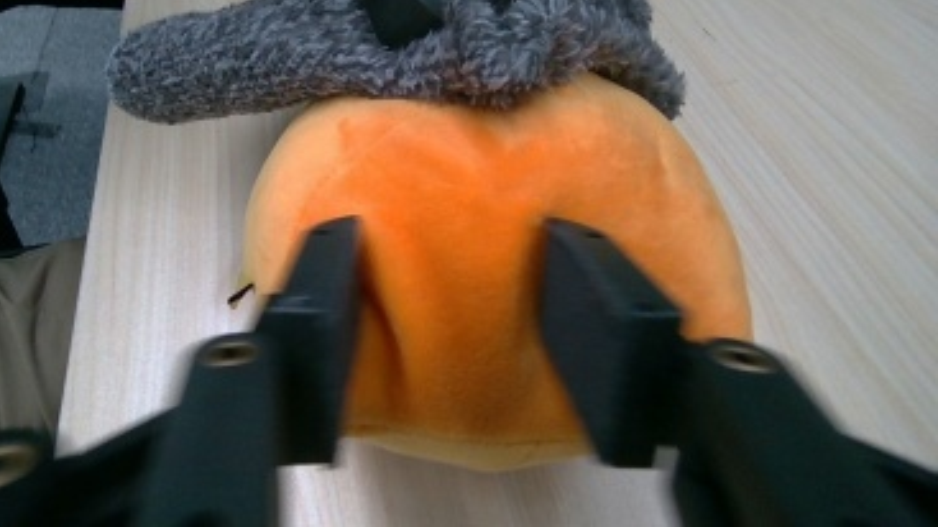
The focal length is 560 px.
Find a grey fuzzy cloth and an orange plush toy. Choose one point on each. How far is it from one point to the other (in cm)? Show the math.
Grey fuzzy cloth: pixel (548, 21), depth ≈ 11.5 cm
Orange plush toy: pixel (522, 141), depth ≈ 9.6 cm
Gap in the image plane ≈ 2.9 cm
Depth gap = 11.5 - 9.6 = 1.9 cm
Straight-line distance = √(gap in the image plane² + depth gap²) = √(2.9² + 1.9²) = 3.5 cm
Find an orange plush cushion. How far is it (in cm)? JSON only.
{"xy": [451, 175], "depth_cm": 9.5}
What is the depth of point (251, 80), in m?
0.15
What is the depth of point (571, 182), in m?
0.10
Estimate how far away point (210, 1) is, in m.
0.34
